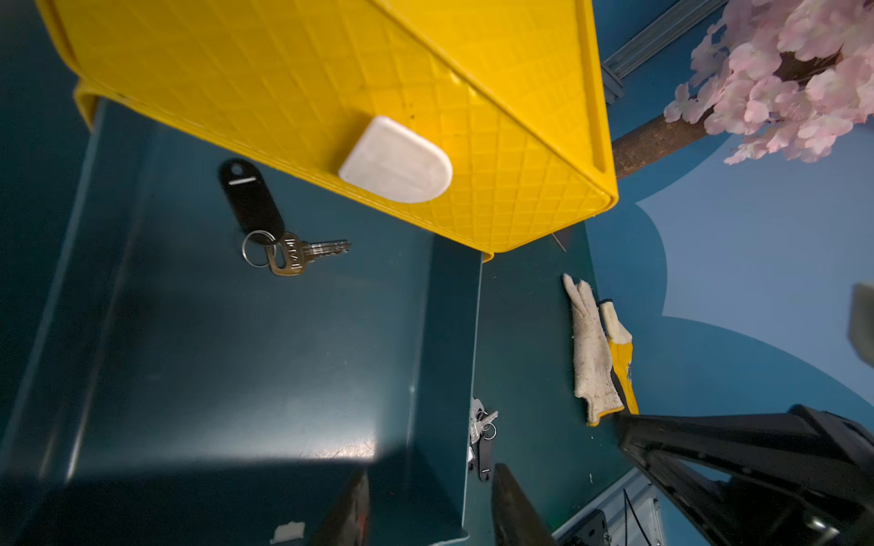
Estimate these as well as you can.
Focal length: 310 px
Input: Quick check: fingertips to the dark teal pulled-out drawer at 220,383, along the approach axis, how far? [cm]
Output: 5.9
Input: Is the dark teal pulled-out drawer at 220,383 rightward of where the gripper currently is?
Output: nope
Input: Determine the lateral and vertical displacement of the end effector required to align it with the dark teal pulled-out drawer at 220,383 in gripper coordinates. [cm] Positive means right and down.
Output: [-11.0, 2.5]
